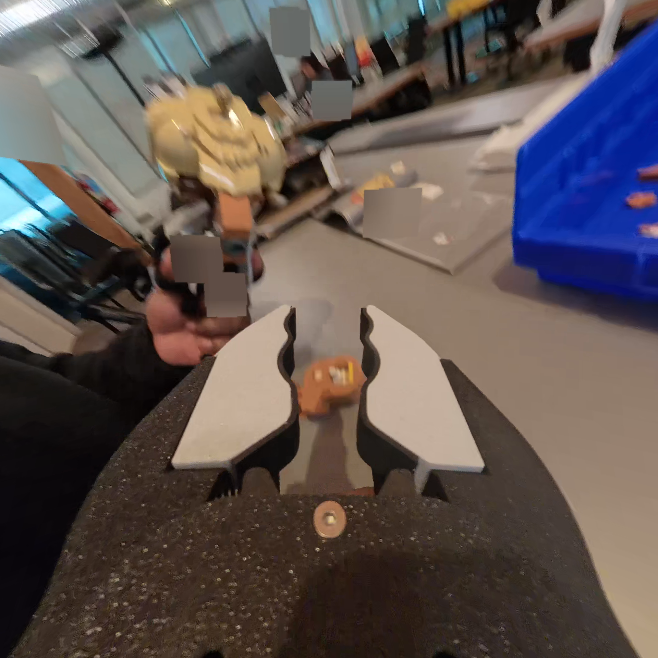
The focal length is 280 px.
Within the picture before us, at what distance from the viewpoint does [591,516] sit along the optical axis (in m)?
0.122

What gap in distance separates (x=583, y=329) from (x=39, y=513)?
0.357 meters

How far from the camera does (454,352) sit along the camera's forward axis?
0.673 feet

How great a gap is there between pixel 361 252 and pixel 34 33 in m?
5.864

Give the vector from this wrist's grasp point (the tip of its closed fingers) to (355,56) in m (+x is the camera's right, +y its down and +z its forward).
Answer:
(0.266, -2.715, 2.615)

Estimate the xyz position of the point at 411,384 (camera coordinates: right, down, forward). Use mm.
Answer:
(25, 17, 83)

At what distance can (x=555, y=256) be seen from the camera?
0.177 meters

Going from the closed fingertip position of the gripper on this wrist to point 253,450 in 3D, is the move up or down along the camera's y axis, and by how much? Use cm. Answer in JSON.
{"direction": "down", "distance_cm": 3.8}

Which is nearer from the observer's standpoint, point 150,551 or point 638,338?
point 150,551

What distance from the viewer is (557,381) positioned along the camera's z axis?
16.4 centimetres

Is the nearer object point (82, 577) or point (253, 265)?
point (82, 577)

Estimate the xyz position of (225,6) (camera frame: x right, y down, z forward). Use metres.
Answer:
(-1.821, -5.682, 4.866)

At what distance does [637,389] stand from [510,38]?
4976 mm

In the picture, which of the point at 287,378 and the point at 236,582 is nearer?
the point at 236,582

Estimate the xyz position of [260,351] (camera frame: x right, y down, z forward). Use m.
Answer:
(-0.024, 0.008, 0.095)

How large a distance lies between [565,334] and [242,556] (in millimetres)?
219

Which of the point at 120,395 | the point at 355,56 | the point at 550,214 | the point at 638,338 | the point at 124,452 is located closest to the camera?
the point at 124,452

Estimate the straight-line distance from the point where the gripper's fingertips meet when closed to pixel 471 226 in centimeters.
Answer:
23.8

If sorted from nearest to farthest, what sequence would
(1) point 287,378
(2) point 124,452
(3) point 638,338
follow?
(2) point 124,452 → (1) point 287,378 → (3) point 638,338

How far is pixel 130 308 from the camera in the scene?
3244mm

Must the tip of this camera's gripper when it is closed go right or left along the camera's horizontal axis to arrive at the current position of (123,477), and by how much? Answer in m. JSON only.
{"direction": "left", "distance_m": 0.043}

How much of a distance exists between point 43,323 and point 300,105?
388.1 cm

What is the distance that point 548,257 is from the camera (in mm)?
181

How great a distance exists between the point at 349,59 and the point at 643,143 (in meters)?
3.639

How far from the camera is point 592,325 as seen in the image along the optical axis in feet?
0.579

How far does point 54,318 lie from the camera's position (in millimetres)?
3315

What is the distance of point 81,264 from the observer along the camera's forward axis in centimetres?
217.7
